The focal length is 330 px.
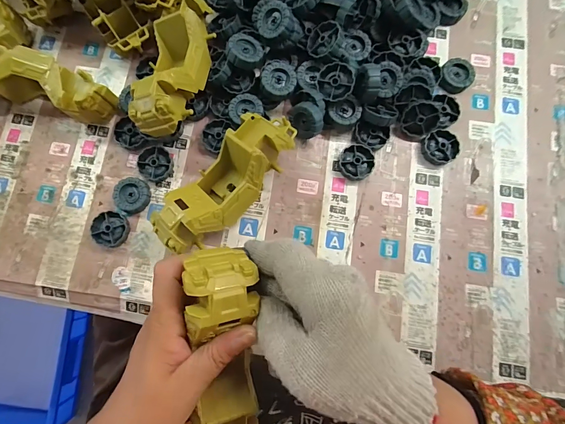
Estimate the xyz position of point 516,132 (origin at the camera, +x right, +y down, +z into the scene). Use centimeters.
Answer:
(27.0, -9.3, 40.3)

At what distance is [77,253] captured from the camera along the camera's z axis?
0.342 m

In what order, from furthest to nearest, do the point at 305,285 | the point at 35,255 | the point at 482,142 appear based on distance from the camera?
the point at 482,142 > the point at 35,255 > the point at 305,285

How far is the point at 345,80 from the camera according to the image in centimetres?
35.4

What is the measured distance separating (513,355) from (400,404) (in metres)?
0.222

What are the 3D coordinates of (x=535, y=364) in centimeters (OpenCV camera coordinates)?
(25.5, 15.6, 35.4)

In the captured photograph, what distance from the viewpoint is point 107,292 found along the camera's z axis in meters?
0.337

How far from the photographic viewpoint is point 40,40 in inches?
15.45

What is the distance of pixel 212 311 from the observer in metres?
0.218

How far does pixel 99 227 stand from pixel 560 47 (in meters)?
0.588

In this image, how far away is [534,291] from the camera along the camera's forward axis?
368 millimetres

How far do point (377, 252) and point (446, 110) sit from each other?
18.3cm

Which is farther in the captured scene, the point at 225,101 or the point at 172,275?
the point at 225,101

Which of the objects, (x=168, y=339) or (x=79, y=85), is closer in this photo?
(x=168, y=339)

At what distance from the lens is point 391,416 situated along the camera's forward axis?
0.673 ft

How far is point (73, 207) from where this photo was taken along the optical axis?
351 millimetres

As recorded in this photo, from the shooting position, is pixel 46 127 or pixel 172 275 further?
pixel 46 127

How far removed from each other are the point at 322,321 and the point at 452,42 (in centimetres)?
39.9

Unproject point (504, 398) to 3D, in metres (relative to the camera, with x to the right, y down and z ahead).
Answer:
(0.154, 0.131, 0.242)

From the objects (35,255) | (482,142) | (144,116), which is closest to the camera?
(144,116)

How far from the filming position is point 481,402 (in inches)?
9.35

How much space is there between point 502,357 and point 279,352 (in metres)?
0.277

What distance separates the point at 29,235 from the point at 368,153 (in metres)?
0.392
